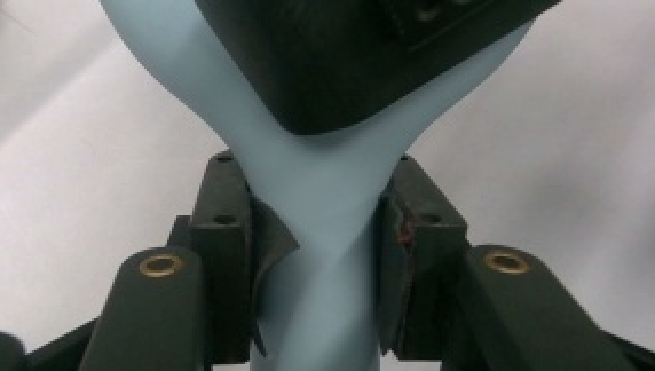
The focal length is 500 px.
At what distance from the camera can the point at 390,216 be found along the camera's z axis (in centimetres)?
9.1

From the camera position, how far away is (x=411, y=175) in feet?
0.333

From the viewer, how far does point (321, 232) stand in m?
0.092

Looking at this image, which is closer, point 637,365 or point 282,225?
point 637,365

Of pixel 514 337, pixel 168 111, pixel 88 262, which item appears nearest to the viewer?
pixel 514 337

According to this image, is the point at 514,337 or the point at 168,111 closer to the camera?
the point at 514,337

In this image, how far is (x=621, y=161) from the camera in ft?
0.654

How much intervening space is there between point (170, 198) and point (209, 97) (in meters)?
0.103

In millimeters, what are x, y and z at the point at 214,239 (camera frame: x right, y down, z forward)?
(-18, 9, 79)

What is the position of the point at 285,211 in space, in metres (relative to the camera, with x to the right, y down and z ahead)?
(-0.008, 0.005, 0.093)

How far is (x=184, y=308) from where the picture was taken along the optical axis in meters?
0.065

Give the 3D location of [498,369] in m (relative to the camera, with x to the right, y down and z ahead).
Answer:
(0.022, 0.024, 0.064)

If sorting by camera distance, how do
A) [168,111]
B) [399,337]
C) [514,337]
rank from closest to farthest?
[514,337] < [399,337] < [168,111]

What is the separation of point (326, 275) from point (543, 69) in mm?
163

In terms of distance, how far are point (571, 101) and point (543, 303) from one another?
0.527ft

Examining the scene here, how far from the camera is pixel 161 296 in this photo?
0.067m

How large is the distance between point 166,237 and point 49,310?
4.6 centimetres

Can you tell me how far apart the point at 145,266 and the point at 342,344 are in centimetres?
3.9

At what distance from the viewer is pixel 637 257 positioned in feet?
0.602

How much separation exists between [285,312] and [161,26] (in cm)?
5.4

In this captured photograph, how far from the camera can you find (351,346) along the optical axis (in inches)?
3.59

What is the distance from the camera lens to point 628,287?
0.587 feet
